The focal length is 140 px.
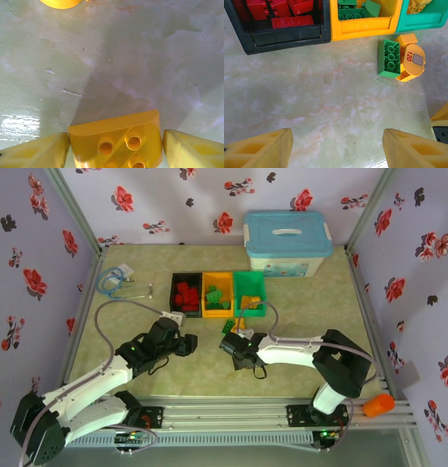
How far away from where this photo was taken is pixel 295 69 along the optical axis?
21.8 centimetres

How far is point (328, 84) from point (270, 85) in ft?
0.283

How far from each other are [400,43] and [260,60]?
9.39 inches

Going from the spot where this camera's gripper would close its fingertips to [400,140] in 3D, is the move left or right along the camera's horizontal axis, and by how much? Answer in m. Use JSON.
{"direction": "right", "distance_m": 0.032}

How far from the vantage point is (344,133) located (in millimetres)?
205

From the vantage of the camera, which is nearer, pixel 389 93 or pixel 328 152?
pixel 328 152

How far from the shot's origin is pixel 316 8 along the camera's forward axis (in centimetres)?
21.4

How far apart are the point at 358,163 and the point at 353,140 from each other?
32 mm

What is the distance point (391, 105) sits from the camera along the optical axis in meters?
0.234

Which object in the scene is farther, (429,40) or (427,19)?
(429,40)

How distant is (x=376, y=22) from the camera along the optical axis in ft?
0.737

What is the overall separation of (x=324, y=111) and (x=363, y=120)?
0.204 ft

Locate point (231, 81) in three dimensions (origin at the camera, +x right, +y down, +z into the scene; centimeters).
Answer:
(-14.9, -0.3, 19.4)

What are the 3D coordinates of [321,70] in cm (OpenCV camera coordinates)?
(-2.3, -2.3, 22.7)

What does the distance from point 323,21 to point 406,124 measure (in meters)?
0.211

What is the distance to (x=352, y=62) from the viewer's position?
243 mm

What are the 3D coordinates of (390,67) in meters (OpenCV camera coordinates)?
(0.091, -0.027, 0.230)

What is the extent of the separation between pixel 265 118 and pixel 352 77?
146 millimetres

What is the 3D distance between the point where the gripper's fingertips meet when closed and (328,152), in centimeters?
11.9

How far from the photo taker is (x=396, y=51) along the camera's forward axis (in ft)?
0.817

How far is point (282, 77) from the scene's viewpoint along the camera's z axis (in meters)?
0.210

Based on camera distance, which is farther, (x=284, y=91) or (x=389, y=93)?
(x=389, y=93)

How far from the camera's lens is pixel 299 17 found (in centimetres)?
21.9

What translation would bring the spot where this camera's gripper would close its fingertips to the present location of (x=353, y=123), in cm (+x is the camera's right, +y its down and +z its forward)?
(2.6, 3.2, 11.7)

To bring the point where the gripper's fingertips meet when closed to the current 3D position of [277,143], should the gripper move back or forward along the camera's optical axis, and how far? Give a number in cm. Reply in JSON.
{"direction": "back", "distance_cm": 2.3}

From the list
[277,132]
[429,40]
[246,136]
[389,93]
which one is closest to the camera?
[277,132]

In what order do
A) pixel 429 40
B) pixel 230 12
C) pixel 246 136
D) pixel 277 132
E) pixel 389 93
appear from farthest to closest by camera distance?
1. pixel 429 40
2. pixel 389 93
3. pixel 246 136
4. pixel 230 12
5. pixel 277 132
